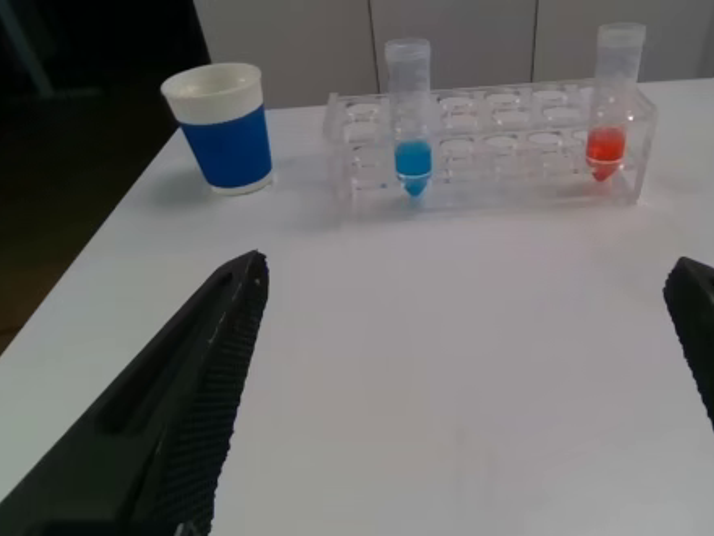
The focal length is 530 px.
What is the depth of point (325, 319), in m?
0.332
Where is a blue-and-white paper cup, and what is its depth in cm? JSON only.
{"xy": [216, 98], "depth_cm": 39.5}
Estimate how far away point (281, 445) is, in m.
0.262
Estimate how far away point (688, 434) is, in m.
0.253
